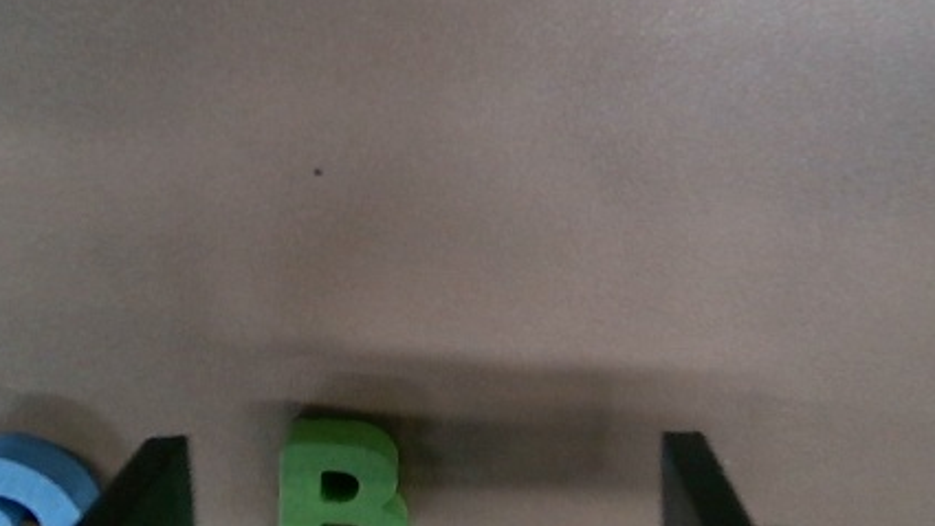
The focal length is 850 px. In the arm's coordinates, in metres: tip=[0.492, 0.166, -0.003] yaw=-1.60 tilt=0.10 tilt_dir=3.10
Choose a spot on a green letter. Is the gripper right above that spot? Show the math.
Green letter: pixel (342, 520)
Spot straight below the gripper: (427, 444)
Gap right in the image ~ -0.017 m
Gap up in the image ~ -0.011 m
Image right, in the arm's axes = (cos(yaw), sin(yaw)) = (cos(-1.60), sin(-1.60)) = (-0.029, -1.000)
Image up, in the arm's axes = (-sin(yaw), cos(yaw)) = (1.000, -0.029)
Move = gap right * image right + gap up * image up = -0.017 * (-0.029, -1.000) + (-0.011) * (1.000, -0.029) = (-0.011, 0.017) m
Goal = tip + move = (0.492, 0.166) + (-0.011, 0.017) = (0.481, 0.183) m
Distance to move = sqrt((-0.011)**2 + 0.017**2) = 0.02025 m
Lined up (within 0.02 m)? 0.02025 >= 0.02, so no
